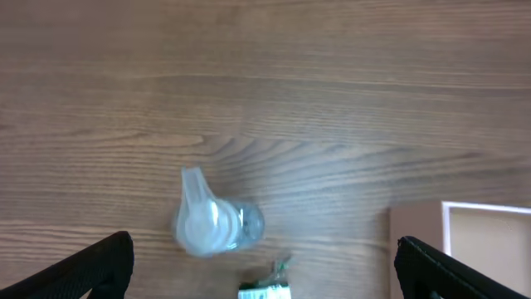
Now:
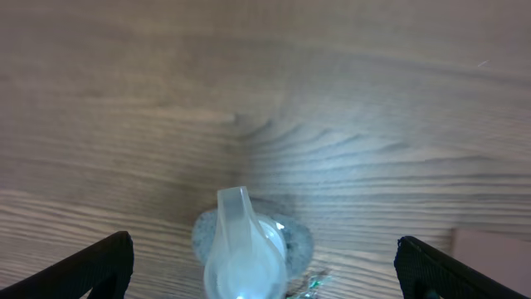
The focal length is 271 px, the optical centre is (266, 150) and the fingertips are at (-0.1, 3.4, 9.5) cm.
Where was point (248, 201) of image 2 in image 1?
[201, 177]
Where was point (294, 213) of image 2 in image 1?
[259, 211]
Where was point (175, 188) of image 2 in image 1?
[158, 201]
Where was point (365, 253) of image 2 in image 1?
[320, 237]
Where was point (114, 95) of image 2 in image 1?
[101, 131]
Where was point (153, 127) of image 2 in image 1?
[137, 153]
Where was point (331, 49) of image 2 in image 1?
[274, 78]
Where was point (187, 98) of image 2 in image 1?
[163, 127]
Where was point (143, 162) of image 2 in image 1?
[130, 183]
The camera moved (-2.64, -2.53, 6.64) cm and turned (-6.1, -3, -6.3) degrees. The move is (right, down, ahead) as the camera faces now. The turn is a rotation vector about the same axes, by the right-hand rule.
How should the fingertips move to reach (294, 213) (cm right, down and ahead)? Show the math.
Same point in image 1: (259, 211)
Lens distortion: small
With the camera's turn undone = (259, 211) rotated by (6.1, 3, 6.3) degrees = (268, 181)
Parallax in y = 181 − 213 = -32 px
Pixels from centre = 181 − 150 = 31 px
Depth = (focal length × move down − pixels from centre × move ahead) / parallax = (271 × (-2.53) − 31 × 6.64) / (-32) = (-685.63 − 205.84) / (-32) = -891.47 / (-32) = 27.9 cm
Right of the camera = (x − centre x) × depth / focal length = (294 − 266) × 27.9 / 271 = 2.9 cm
Down from the camera = (y − centre y) × depth / focal length = (213 − 150) × 27.9 / 271 = 6.5 cm
From the fingertips = (right, down, depth) − fingertips = (2.9, 6.5, 27.9) − (-0.1, 3.4, 9.5) = (3.0, 3.1, 18.4) cm
If I closed now, would that point be between the fingertips? no
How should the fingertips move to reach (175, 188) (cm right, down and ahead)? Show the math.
Same point in image 1: (158, 201)
Lens distortion: small
With the camera's turn undone = (158, 201) rotated by (6.1, 3, 6.3) degrees = (172, 160)
Parallax in y = 160 − 188 = -28 px
Pixels from centre = 160 − 150 = 10 px
Depth = (focal length × move down − pixels from centre × move ahead) / parallax = (271 × (-2.53) − 10 × 6.64) / (-28) = (-685.63 − 66.4) / (-28) = -752.03 / (-28) = 26.9 cm
Right of the camera = (x − centre x) × depth / focal length = (175 − 266) × 26.9 / 271 = -9.0 cm
Down from the camera = (y − centre y) × depth / focal length = (188 − 150) × 26.9 / 271 = 3.8 cm
From the fingertips = (right, down, depth) − fingertips = (-9.0, 3.8, 26.9) − (-0.1, 3.4, 9.5) = (-8.9, 0.4, 17.4) cm
If I closed now, would that point be between the fingertips? no
